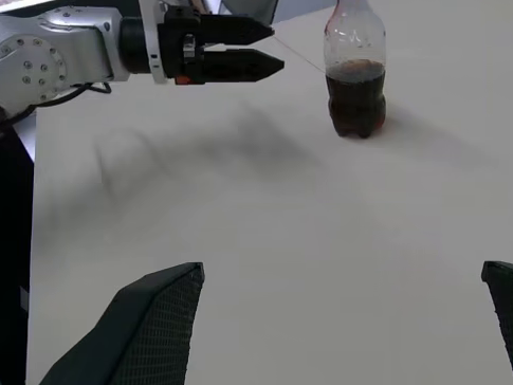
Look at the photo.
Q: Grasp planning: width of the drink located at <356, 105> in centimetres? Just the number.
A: 5.3
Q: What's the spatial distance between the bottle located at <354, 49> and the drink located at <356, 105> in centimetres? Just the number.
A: 5.2
